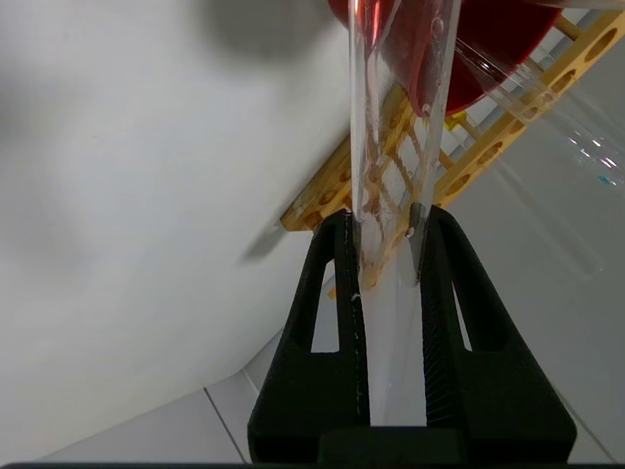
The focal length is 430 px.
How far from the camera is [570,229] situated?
42.2cm

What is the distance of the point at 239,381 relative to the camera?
720 mm

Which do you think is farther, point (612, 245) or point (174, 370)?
point (174, 370)

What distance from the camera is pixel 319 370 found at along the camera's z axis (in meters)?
0.088

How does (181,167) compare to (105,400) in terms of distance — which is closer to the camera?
(181,167)

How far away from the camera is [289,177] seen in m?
0.332

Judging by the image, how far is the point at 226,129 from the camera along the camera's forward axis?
0.251 metres

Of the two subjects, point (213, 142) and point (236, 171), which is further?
point (236, 171)

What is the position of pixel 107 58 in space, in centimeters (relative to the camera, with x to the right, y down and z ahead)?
(-8.2, -7.1, 17.9)

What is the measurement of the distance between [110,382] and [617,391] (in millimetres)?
517

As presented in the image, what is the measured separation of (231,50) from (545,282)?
0.398 m

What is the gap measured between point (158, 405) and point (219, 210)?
1.380ft

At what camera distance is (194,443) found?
607 millimetres

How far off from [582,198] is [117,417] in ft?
1.981

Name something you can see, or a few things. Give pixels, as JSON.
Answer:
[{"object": "slim clear glass tube", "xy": [393, 130]}]

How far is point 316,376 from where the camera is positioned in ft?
0.284

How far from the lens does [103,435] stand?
0.554 meters

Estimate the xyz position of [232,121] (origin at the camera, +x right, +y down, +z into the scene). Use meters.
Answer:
(-0.045, -0.065, 0.249)
